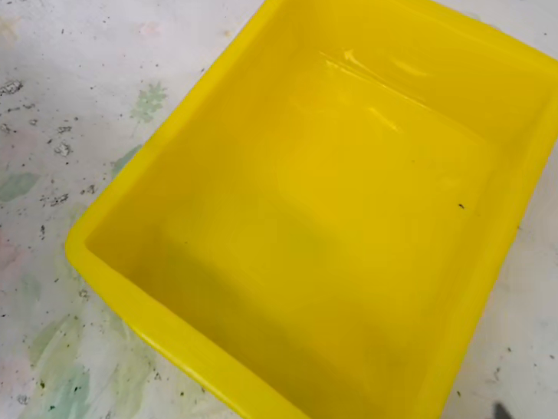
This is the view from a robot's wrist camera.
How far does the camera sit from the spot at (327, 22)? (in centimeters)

35.5cm

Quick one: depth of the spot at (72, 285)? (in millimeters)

308mm

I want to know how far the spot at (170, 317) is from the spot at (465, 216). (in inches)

8.0in

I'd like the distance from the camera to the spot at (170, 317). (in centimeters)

23.0cm

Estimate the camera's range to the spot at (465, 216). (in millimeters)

340mm

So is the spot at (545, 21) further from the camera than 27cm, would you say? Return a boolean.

true

